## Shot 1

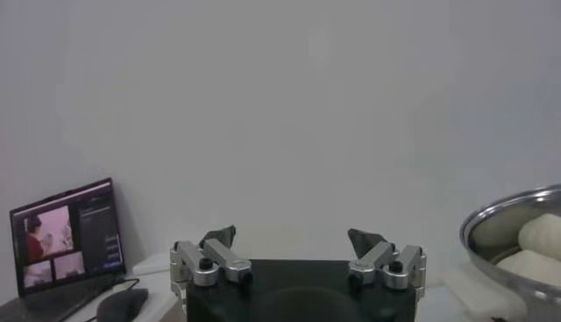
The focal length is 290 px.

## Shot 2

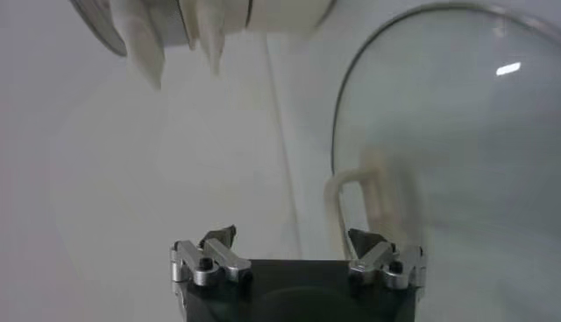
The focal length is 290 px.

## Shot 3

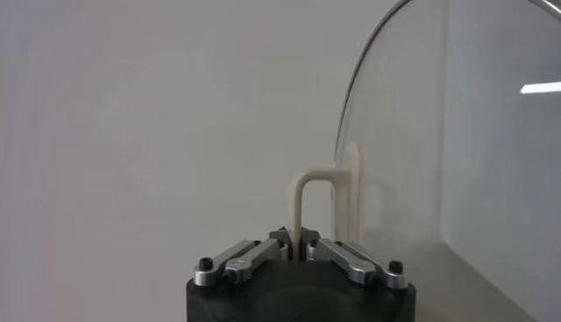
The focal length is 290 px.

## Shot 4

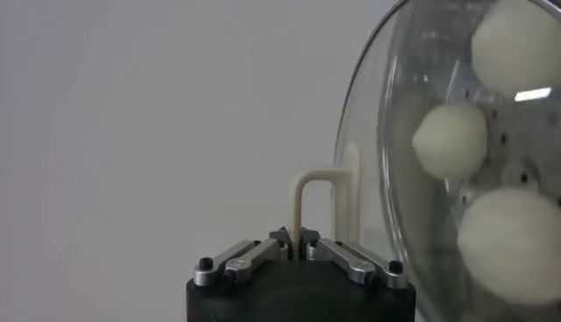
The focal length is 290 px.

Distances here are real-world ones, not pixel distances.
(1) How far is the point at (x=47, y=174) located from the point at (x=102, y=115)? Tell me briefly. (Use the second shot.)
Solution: Around 148 millimetres, point to point.
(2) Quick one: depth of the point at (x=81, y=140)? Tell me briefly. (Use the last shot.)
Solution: 508 millimetres.
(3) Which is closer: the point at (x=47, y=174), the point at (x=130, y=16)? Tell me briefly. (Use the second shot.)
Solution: I'd say the point at (x=130, y=16).
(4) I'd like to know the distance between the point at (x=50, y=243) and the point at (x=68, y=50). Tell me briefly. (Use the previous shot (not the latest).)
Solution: Approximately 421 millimetres.
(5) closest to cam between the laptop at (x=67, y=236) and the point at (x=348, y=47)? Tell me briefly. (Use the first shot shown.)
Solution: The point at (x=348, y=47) is closer.
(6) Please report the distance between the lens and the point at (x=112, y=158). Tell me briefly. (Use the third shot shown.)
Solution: 610 millimetres, roughly.
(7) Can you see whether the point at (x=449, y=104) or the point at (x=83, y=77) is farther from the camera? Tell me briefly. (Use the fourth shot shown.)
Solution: The point at (x=83, y=77) sits farther back.
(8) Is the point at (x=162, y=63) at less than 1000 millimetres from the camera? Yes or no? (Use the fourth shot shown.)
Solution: yes
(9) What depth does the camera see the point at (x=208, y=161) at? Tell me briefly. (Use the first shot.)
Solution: Approximately 713 millimetres.
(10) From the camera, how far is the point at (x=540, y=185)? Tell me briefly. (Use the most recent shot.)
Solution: About 201 millimetres.
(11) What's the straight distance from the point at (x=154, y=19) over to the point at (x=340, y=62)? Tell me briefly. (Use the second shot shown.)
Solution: ~183 millimetres
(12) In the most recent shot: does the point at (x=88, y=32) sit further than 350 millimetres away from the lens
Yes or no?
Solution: yes
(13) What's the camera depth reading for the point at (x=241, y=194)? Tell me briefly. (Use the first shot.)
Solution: Close to 703 millimetres.
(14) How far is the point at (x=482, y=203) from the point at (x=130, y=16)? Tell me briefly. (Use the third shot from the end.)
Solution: 273 millimetres or so.
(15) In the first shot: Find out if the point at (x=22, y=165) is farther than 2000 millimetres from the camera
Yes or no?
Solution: no
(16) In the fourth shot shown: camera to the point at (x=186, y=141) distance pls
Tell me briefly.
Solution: Close to 506 millimetres.
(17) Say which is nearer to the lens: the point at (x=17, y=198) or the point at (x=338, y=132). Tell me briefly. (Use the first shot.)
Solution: The point at (x=338, y=132) is the nearer one.
